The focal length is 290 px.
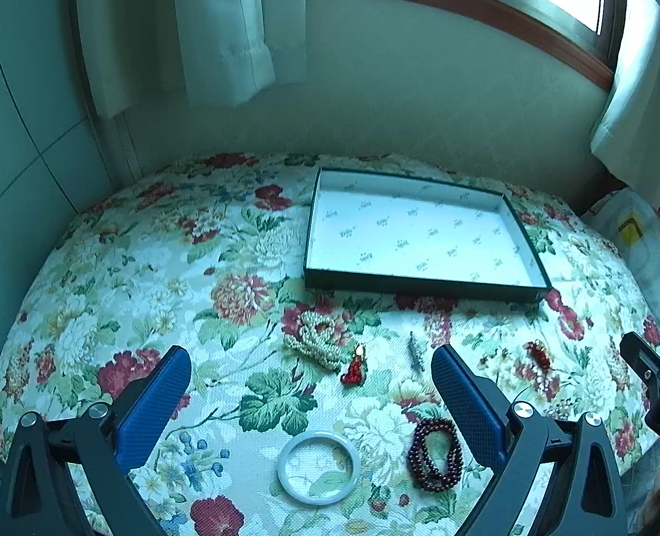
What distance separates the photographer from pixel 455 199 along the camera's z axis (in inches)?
18.13

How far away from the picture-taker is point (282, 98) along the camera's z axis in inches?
20.92

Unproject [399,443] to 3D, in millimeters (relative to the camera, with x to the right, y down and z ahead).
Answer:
(65, 158, 223)

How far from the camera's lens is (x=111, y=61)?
0.310 metres

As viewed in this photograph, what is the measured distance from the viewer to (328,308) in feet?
1.035

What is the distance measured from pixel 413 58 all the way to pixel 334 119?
22.3 cm

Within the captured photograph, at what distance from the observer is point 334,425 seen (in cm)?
23.3

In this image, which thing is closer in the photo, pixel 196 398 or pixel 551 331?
pixel 196 398

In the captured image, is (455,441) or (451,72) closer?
(455,441)

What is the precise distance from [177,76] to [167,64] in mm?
37

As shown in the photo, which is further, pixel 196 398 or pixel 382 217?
pixel 382 217

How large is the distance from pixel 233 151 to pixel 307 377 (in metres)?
0.556

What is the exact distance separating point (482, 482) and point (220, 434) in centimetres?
25.2

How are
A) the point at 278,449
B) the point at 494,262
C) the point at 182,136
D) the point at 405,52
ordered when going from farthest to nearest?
the point at 182,136 > the point at 405,52 > the point at 494,262 > the point at 278,449

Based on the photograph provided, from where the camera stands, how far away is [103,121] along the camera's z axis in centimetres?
47.9

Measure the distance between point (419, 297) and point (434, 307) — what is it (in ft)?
0.072

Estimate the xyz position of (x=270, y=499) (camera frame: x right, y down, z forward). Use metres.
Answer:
(-0.046, 0.194, 0.182)

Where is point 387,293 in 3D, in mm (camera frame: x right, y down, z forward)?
(67, 29, 331)

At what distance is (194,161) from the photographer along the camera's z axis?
0.547 metres

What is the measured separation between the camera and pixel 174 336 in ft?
0.902

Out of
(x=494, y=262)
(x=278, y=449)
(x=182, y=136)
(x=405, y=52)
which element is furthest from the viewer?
(x=182, y=136)

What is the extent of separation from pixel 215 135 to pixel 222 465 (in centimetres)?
64.1

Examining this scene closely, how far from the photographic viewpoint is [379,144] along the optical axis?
0.615 metres
